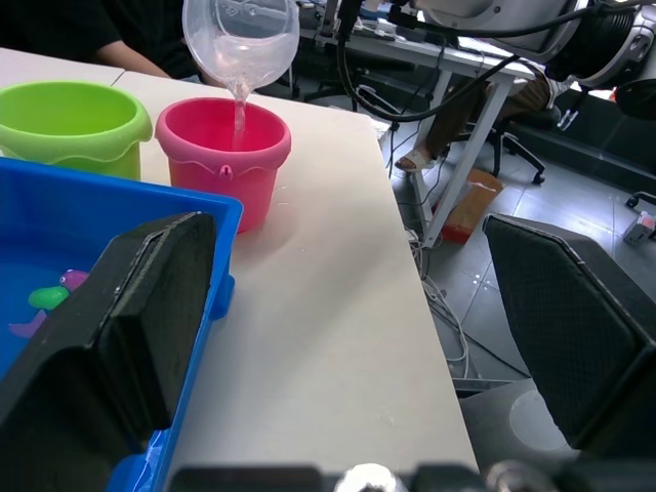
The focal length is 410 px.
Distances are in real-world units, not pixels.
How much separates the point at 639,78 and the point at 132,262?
39.1 centimetres

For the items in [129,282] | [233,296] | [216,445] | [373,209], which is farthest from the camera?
[373,209]

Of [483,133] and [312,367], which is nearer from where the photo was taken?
[312,367]

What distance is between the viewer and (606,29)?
30.1 cm

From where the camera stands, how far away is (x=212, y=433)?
0.232 m

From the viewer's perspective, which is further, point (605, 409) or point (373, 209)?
point (373, 209)

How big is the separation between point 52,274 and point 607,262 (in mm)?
331

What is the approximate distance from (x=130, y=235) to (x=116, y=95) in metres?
0.338

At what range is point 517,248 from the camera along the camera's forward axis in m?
0.086

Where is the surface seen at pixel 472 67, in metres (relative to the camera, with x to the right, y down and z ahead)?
(0.405, -0.491, 1.103)

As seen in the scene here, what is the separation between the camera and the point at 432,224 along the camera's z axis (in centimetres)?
152.9

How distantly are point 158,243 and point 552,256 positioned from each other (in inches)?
2.80

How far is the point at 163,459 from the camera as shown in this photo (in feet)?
0.634

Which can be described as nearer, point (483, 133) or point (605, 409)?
point (605, 409)

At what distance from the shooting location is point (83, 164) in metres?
0.287

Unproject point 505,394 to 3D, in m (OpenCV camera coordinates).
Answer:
(0.177, 0.148, 0.390)

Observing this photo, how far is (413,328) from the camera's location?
0.329 m

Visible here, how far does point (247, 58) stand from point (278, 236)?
0.157 m

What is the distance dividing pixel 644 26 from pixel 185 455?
1.400 ft

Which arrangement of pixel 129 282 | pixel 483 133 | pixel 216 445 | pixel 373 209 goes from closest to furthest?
pixel 129 282 < pixel 216 445 < pixel 373 209 < pixel 483 133

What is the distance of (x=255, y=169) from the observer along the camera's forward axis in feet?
1.055

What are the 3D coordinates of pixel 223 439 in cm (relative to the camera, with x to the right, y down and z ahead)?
(-5.9, 11.3, 23.1)

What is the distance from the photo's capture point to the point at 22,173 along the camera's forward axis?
26.9 cm
